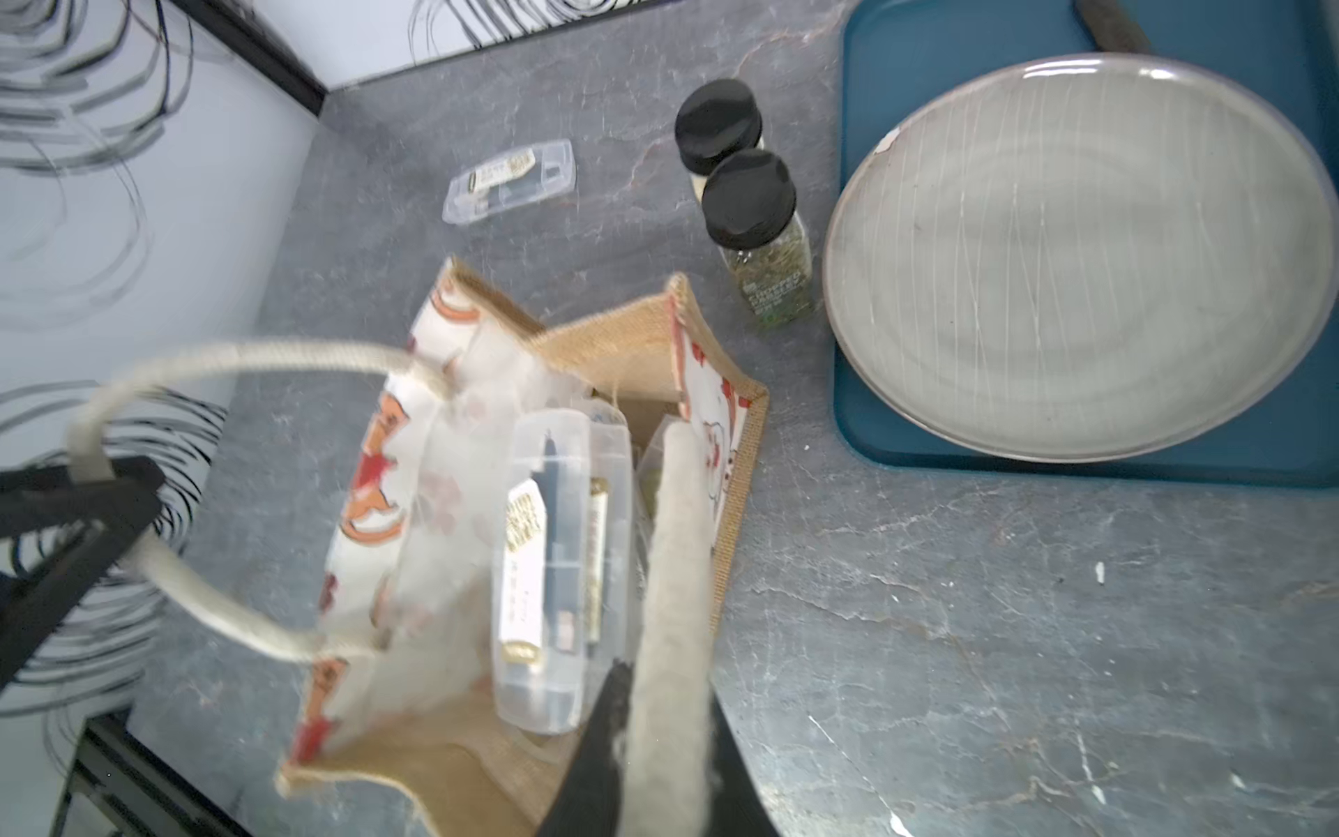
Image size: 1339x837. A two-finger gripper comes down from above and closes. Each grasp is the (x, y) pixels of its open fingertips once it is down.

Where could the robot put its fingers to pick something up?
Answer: [[697, 258], [822, 202]]

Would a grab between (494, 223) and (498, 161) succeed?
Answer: Yes

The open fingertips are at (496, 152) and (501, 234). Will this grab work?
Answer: Yes

